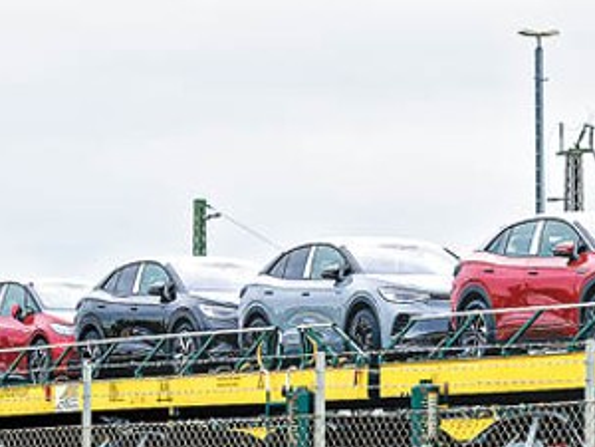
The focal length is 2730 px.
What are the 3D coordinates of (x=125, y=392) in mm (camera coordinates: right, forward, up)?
(-1714, 27238, -1684)

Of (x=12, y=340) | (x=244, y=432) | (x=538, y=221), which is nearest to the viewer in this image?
(x=244, y=432)

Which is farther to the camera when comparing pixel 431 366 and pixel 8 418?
pixel 8 418

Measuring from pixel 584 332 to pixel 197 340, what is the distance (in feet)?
23.2

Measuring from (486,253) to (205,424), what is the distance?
12.1 metres

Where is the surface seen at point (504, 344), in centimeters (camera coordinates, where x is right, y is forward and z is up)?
(185, 2438, -108)

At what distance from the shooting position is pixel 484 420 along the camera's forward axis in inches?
838

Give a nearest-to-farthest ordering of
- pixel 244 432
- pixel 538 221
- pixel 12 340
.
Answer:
pixel 244 432, pixel 538 221, pixel 12 340

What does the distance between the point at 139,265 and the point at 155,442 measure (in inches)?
345

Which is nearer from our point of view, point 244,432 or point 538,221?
point 244,432

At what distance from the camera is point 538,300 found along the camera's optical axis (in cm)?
2641

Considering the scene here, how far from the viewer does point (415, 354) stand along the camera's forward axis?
86.7 feet

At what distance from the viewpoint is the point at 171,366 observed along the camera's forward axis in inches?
1151

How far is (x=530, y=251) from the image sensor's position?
26.8 metres

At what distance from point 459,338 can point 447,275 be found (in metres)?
3.34

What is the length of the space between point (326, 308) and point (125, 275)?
12.5ft

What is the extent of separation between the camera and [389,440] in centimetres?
2157

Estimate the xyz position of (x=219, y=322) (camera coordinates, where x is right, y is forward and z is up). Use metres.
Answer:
(-0.89, 30.88, -1.12)

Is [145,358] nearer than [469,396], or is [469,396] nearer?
[469,396]

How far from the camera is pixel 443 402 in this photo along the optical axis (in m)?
23.3

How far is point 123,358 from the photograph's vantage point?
30693mm

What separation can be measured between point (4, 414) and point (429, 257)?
4.95m

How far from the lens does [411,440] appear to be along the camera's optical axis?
19.2 metres
